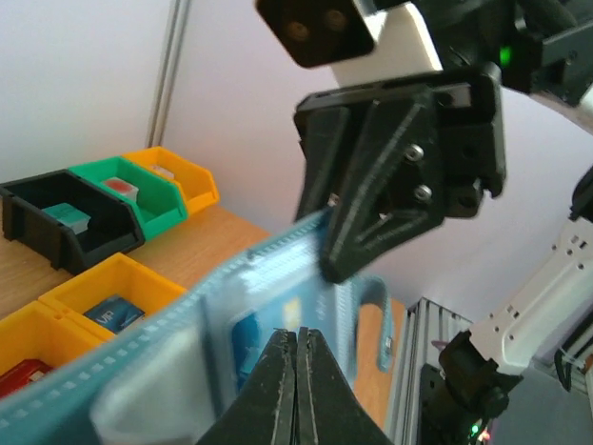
From the camera's point of view, is the blue card @ (111, 313) more than 600 millimeters away? Yes or no?
no

The sleeved card @ (247, 333) closer than 200 millimeters to the lens? Yes or no?
yes

Which one is closer to the lens, the point at (377, 314) or the red card @ (19, 374), in this image?
the red card @ (19, 374)

Tell me whether the point at (504, 358) is closer to the camera than the point at (324, 209). Yes or no?
no

Next: the point at (40, 338) or the point at (359, 292), which is closer to the camera?
the point at (359, 292)

For this image, determine the depth of the point at (448, 16).
198 millimeters

please estimate depth for the point at (345, 130)
169 millimeters

